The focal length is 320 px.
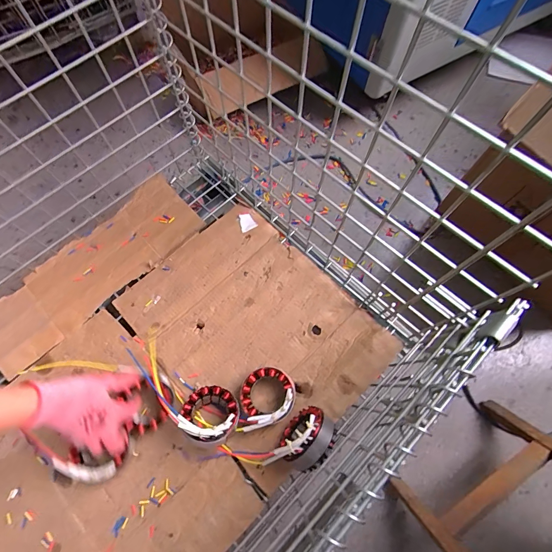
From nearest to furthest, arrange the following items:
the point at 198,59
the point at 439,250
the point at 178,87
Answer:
the point at 439,250
the point at 198,59
the point at 178,87

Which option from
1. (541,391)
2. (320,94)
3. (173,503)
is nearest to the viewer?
(320,94)

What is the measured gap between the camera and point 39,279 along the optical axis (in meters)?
0.615

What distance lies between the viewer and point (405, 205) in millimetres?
350

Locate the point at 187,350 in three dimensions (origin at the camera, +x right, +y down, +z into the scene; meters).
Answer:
(-0.158, 0.134, 0.578)

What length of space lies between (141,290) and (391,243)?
17.94 inches

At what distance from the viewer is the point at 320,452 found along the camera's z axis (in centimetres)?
44.6

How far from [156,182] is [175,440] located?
0.491 meters

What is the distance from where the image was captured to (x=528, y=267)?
11.80 inches

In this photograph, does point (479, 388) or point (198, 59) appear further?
point (479, 388)

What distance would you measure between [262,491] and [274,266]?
1.230ft

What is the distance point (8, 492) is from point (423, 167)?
2.360 ft

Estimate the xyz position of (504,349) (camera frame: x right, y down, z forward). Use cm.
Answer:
(49.4, 15.9, 70.0)

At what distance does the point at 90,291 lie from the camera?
61.5 centimetres

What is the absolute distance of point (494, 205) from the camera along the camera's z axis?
273mm

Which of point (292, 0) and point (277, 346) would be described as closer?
point (292, 0)

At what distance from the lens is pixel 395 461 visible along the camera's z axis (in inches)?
11.81

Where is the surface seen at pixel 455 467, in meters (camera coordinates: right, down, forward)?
(0.351, 0.375, 0.634)

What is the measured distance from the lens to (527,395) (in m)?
0.685

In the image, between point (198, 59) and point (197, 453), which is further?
point (197, 453)

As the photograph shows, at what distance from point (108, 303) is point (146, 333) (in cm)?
10.2

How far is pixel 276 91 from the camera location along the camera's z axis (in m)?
0.370

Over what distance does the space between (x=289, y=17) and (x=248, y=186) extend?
34.6cm
